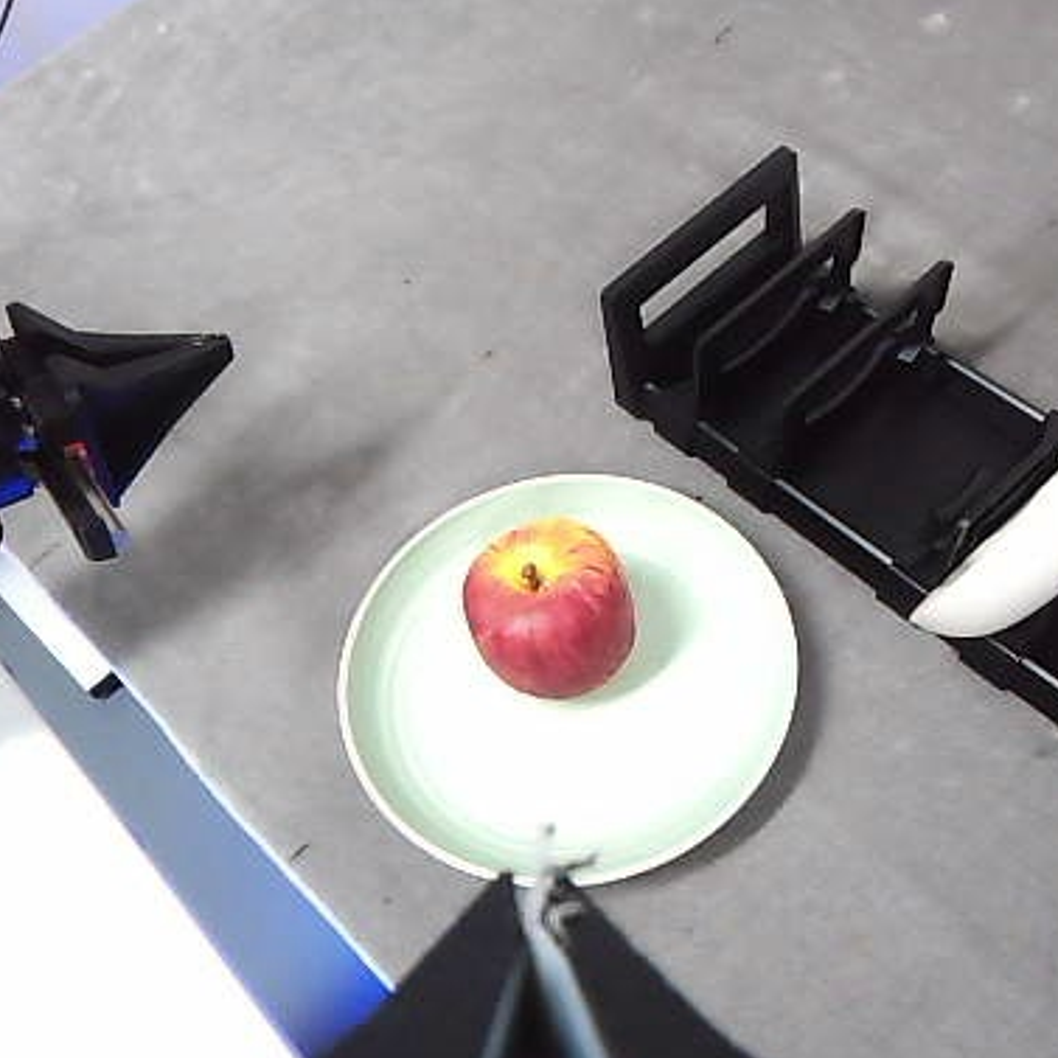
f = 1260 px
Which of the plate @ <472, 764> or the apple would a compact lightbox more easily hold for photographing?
the apple
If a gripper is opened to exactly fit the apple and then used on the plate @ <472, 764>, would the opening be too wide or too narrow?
too narrow
